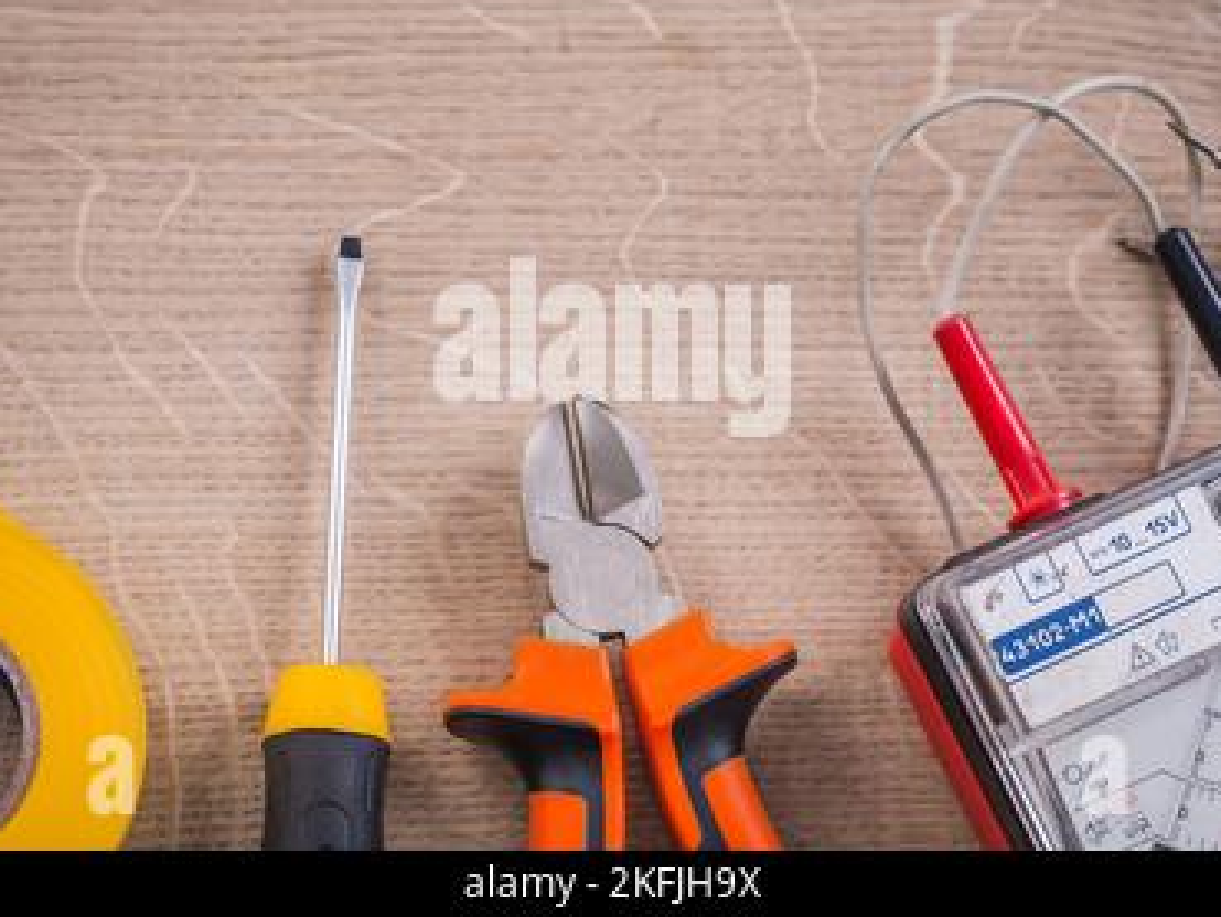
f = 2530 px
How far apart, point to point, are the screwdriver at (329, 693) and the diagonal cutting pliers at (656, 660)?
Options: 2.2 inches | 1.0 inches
2.2 inches
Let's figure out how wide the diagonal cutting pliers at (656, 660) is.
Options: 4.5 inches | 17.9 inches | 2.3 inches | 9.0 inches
2.3 inches
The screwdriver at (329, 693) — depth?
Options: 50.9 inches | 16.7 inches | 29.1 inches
16.7 inches
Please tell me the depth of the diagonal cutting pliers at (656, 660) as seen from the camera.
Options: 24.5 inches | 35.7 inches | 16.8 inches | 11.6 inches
16.8 inches
